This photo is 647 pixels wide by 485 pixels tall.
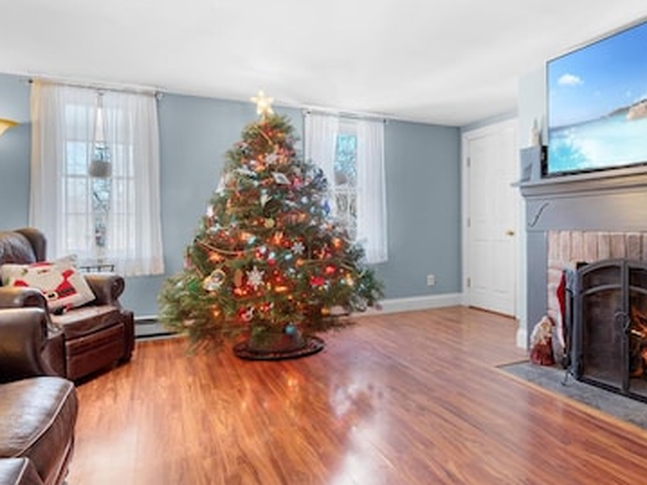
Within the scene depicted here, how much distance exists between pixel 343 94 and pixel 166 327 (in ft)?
8.20

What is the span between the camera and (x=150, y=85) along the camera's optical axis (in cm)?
429

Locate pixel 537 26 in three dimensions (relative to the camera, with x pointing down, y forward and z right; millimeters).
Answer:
(-1345, 2612, 1336)

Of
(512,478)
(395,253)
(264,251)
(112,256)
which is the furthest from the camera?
(395,253)

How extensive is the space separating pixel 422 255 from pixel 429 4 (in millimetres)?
3341

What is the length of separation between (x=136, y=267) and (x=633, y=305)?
12.9ft

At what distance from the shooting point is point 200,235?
374 centimetres

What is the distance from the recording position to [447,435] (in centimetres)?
213

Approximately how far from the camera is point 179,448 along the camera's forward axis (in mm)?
2229

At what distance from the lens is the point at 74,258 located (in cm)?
373

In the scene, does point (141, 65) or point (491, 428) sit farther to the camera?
point (141, 65)

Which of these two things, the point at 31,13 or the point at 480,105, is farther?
the point at 480,105

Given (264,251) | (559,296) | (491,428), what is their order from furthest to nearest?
1. (264,251)
2. (559,296)
3. (491,428)

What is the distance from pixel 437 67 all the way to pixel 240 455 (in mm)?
2933

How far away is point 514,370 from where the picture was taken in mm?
2941

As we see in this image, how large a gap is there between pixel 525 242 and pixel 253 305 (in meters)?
2.15

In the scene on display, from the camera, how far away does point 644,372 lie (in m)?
2.44

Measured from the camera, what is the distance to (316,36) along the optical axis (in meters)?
3.01

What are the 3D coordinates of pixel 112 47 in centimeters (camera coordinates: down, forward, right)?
(-135, 340, -141)

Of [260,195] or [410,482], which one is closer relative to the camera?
[410,482]

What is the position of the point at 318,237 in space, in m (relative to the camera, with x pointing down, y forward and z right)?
(-0.05, 3.71, -0.01)

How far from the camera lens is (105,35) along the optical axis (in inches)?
125

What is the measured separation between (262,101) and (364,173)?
63.8 inches
